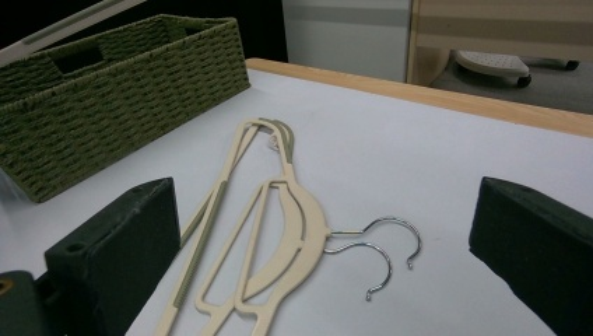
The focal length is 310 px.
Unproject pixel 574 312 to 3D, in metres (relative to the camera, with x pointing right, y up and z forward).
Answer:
(0.057, -0.030, 0.062)

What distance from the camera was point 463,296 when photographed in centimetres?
22.1

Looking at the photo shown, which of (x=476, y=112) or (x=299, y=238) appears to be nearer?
(x=299, y=238)

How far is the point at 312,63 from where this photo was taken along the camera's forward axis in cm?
179.3

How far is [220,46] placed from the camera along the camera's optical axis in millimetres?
500

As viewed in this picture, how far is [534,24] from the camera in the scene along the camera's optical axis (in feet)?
3.67

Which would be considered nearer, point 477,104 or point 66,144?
point 66,144

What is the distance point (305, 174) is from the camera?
0.35 meters

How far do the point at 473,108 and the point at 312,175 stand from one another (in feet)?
0.93

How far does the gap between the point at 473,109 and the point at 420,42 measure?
1.14 meters

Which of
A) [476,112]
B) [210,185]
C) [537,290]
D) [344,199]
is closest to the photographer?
[537,290]

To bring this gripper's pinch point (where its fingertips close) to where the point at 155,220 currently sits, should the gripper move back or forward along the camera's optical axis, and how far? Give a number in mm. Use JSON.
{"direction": "back", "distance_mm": 33}

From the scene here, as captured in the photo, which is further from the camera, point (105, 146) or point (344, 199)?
point (105, 146)

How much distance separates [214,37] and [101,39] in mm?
265

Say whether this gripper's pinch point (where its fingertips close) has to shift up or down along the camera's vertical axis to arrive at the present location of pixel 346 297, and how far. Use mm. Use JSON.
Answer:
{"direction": "down", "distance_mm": 93}

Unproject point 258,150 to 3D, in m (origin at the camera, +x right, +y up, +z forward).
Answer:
(-0.051, 0.023, 0.407)

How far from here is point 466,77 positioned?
1.77 m

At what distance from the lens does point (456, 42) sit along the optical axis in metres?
1.32

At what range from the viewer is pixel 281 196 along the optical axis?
32.8 cm

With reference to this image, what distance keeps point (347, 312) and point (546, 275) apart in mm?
179

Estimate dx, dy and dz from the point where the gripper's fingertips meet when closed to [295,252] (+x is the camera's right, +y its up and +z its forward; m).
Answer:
(-0.009, -0.068, 0.156)

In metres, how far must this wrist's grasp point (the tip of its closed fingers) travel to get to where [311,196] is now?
0.21

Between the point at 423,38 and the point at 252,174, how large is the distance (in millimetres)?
1353

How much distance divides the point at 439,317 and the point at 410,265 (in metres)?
0.04

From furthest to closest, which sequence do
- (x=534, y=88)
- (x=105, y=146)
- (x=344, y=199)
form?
1. (x=534, y=88)
2. (x=105, y=146)
3. (x=344, y=199)

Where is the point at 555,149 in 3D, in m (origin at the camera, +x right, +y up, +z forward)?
(0.282, 0.020, 0.327)

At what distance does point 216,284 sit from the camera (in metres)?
0.26
